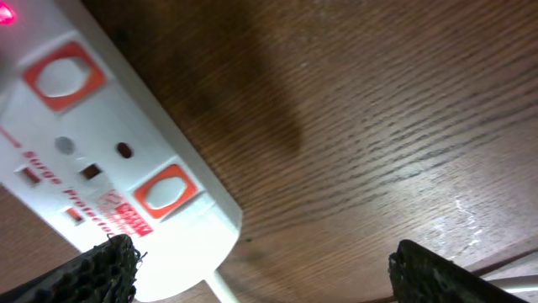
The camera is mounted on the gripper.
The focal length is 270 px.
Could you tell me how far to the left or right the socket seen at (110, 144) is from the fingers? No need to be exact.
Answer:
left by 6 centimetres
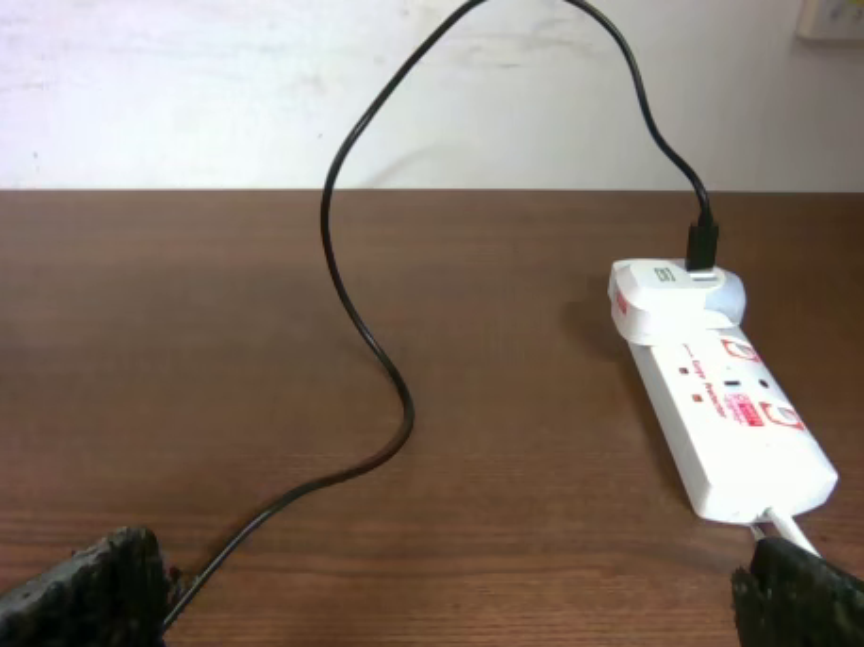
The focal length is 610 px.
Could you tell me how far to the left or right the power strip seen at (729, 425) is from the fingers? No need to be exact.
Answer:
right by 13 centimetres
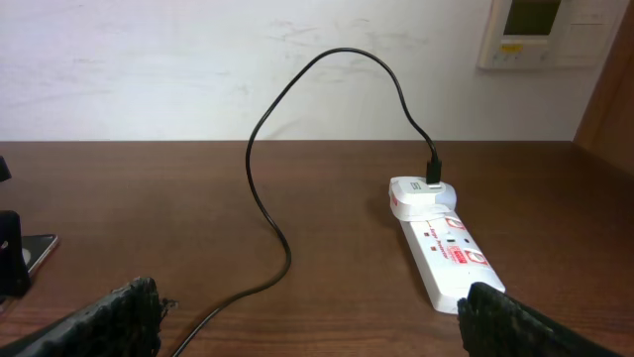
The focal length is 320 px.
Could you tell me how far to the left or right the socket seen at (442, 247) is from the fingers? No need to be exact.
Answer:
right by 13 centimetres
